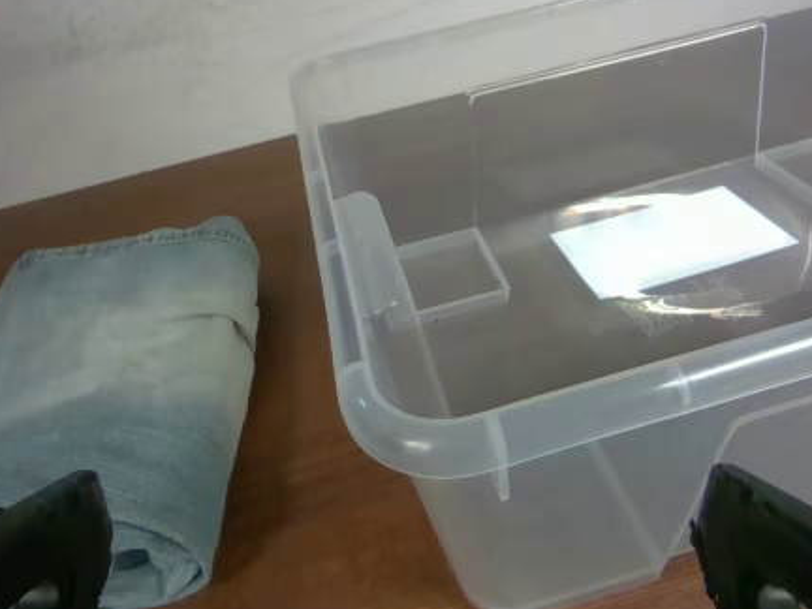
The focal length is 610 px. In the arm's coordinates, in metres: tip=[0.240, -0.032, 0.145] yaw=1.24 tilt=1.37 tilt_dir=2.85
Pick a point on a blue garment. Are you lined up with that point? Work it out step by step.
Blue garment: pixel (100, 376)
Going straight down, the gripper lands: below the image
Gap right in the image: about -0.174 m
Gap up in the image: about 0.154 m
Image right, in the arm's axes = (cos(yaw), sin(yaw)) = (cos(1.24), sin(1.24)) = (0.325, 0.946)
Image up, in the arm's axes = (-sin(yaw), cos(yaw)) = (-0.946, 0.325)
Move = gap right * image right + gap up * image up = -0.174 * (0.325, 0.946) + 0.154 * (-0.946, 0.325) = (-0.202, -0.115) m
New position = tip + move = (0.240, -0.032) + (-0.202, -0.115) = (0.038, -0.147) m
Distance to move = sqrt((-0.202)^2 + (-0.115)^2) = 0.232 m
Lined up (within 0.02 m)? 0.232 >= 0.02, so no
